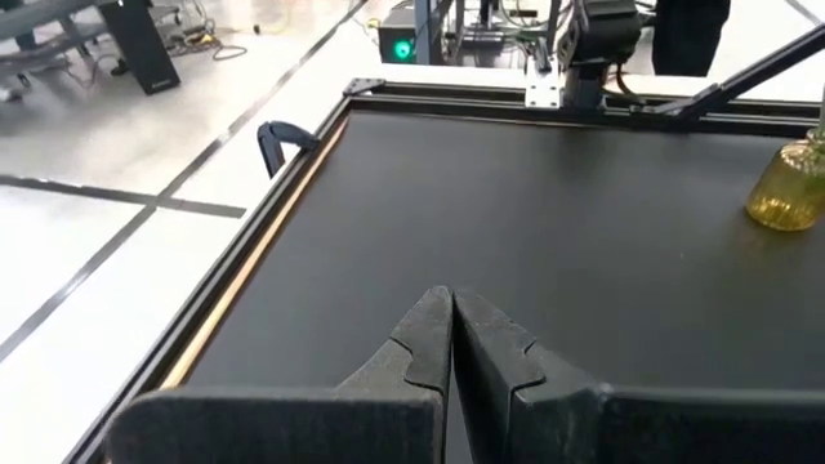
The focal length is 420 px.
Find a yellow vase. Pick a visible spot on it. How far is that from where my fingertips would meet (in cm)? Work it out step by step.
Where the fingertips would meet: at (454, 308), depth: about 11.0 cm
Yellow vase: at (786, 201), depth: about 42.7 cm
Forward = object depth - fingertip depth = 42.7 - 11.0 = 31.7 cm
Right of the fingertips: about 37.4 cm
Down from the fingertips: about -5.4 cm
Total distance = sqrt(forward^2 + right^2 + down^2) = sqrt(31.7^2 + 37.4^2 + (-5.4)^2) = 49.3 cm
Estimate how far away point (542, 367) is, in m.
0.07
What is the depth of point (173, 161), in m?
2.31
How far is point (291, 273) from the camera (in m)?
0.45
